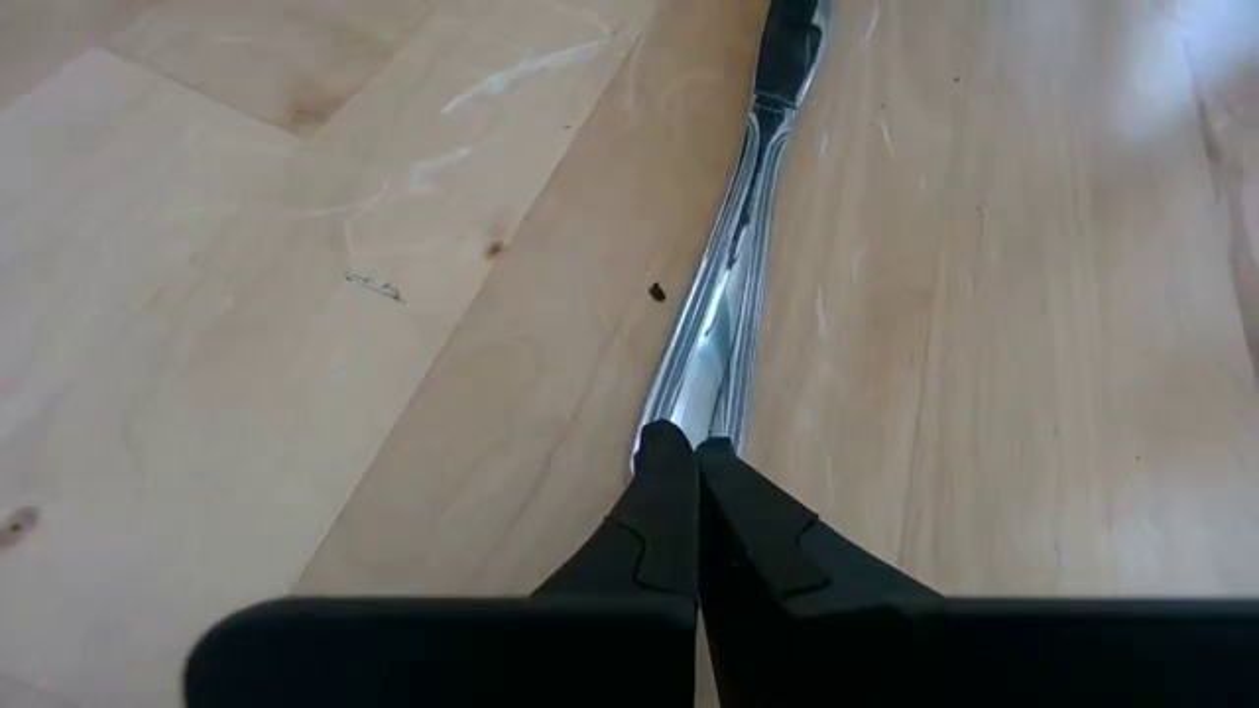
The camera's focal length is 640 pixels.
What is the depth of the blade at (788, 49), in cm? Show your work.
Real size ≈ 1.4 cm
Edges: (762, 44), (820, 56)
Size in pixels = √((820 - 762)² + (56 - 44)²) = 59 px
Distance from the camera = focal length · real size / size in pixels = 640 · 1.4 / 59 = 15.2 cm
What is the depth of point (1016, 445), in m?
0.113
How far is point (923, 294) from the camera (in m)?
0.122
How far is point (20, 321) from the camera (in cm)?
8.4
